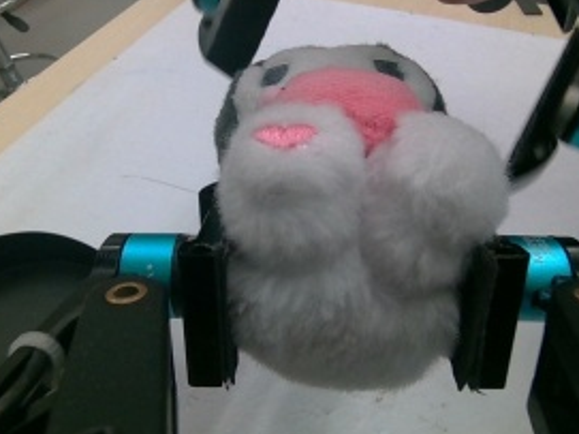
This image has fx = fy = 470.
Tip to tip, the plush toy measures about 7 cm.
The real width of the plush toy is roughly 4 cm.
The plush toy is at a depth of 7 cm.
